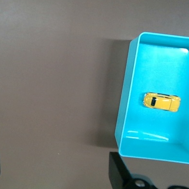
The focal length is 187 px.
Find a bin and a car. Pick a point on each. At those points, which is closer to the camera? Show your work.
Bin: at (173, 36), depth: about 43.6 cm
Car: at (160, 101), depth: about 53.5 cm
Depths: 43.6 < 53.5
Answer: bin
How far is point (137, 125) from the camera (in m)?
0.578
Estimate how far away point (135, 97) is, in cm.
56.4
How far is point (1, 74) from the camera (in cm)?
56.6
